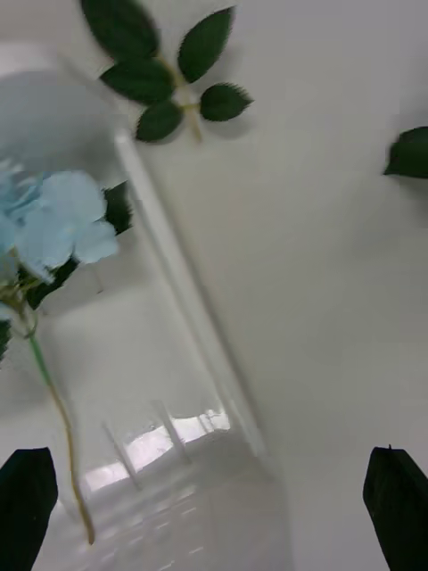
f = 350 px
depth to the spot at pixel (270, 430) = 34.7 cm
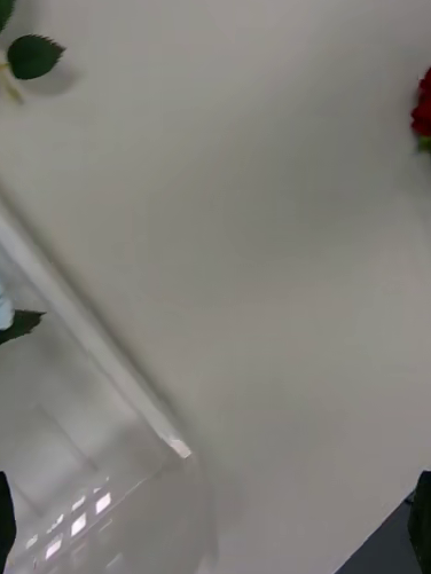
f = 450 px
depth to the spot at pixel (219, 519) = 41.5 cm
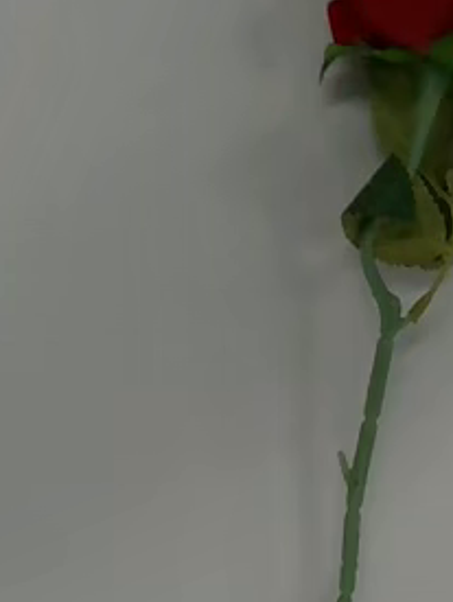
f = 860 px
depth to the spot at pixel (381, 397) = 29.3 cm
